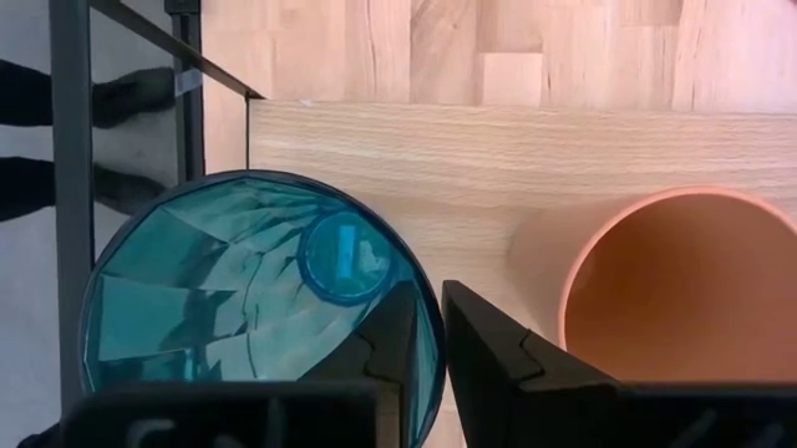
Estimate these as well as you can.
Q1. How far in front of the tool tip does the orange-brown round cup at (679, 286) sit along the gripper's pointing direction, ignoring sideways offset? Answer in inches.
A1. 2.7 in

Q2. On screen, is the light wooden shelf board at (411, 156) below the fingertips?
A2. no

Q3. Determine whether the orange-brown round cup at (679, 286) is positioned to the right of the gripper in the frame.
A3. yes

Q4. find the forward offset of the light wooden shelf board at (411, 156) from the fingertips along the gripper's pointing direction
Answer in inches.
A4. 5.9 in

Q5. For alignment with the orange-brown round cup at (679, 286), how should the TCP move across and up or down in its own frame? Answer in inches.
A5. 4.7 in to the right and 1.4 in down

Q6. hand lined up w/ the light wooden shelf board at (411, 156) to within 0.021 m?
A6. yes

